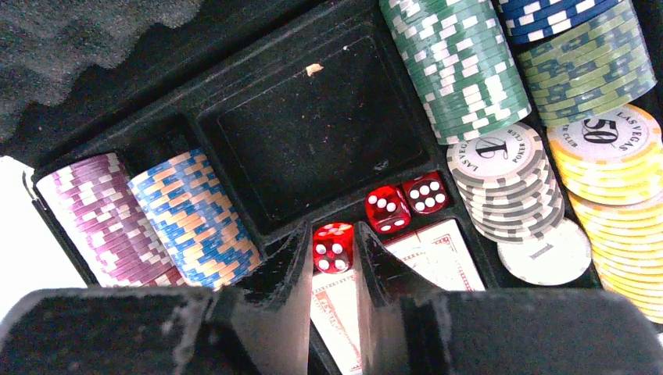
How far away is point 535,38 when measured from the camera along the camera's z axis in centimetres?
13.0

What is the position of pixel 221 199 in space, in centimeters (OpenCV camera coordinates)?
(-5.6, 0.6, 16.6)

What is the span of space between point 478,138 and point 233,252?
12.9 cm

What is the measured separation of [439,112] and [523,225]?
2.39 inches

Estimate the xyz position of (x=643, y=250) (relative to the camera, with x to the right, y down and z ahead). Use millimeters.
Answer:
(130, 26, 140)

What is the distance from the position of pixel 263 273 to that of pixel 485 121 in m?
0.100

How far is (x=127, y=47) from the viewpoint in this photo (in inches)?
5.50

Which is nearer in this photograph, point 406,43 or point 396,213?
point 406,43

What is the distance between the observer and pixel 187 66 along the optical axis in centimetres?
14.5

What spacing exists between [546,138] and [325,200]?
0.359 feet

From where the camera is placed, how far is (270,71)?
6.12 inches

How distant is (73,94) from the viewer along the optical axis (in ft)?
0.492

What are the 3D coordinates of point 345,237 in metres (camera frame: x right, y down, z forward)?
(0.005, 0.022, 0.145)

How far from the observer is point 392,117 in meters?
0.172

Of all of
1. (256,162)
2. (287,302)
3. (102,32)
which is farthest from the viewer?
(256,162)

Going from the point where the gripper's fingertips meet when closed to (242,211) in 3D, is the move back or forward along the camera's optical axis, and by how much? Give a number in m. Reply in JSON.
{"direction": "forward", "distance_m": 0.023}

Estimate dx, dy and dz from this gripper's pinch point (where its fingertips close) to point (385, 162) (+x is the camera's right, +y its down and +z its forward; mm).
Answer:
(28, -31, 28)

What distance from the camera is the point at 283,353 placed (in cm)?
7.8

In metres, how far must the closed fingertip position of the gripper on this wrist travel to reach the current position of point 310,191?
0.042

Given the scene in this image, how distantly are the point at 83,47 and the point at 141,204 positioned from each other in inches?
2.73

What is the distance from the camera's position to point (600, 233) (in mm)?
147

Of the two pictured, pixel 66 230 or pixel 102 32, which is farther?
pixel 66 230

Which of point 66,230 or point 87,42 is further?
point 66,230

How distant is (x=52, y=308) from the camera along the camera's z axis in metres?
0.033

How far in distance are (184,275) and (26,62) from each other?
0.354ft

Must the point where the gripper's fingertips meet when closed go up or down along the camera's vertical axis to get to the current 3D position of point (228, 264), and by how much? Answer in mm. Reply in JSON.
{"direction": "down", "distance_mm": 19}

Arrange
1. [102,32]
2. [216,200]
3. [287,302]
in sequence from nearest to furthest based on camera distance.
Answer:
[287,302], [102,32], [216,200]
